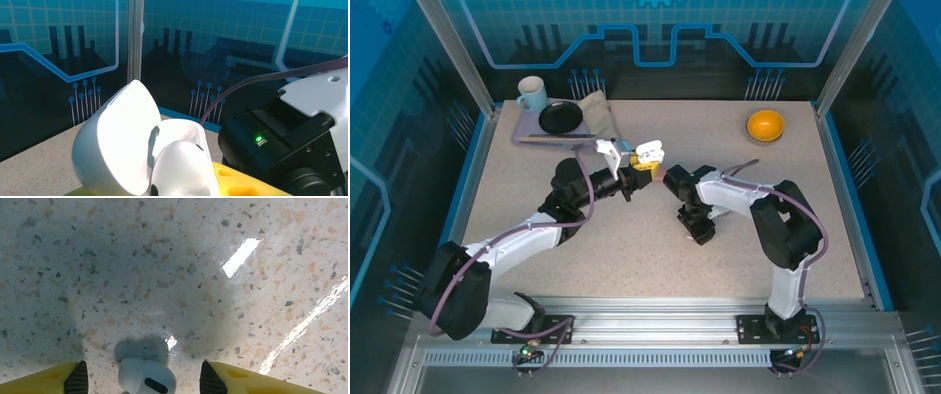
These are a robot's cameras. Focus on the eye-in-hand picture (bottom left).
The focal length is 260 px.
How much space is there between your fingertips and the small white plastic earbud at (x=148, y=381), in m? about 0.005 m
